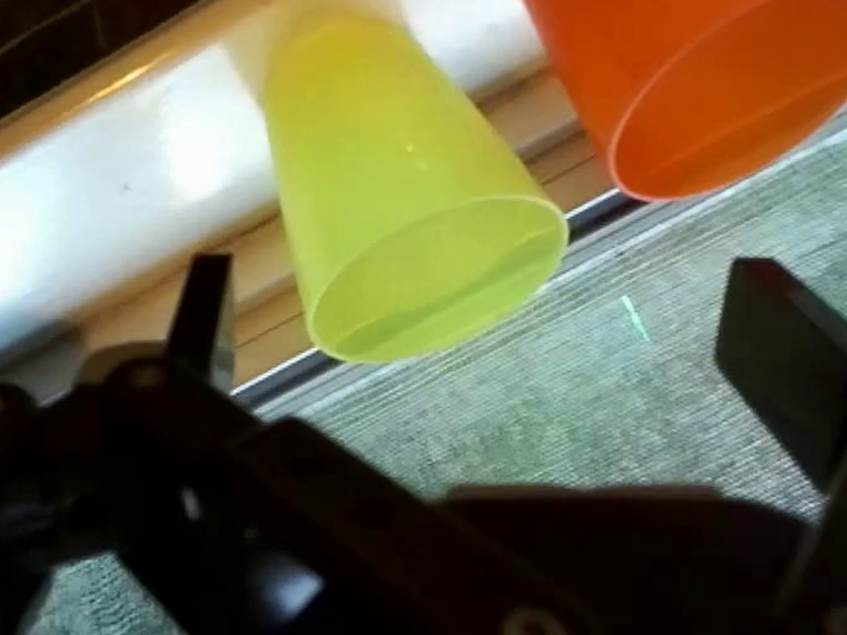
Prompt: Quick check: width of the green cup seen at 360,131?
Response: roughly 2.6 inches

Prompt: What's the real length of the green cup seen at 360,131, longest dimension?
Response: roughly 4.0 inches

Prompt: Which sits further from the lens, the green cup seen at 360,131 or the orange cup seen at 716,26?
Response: the green cup

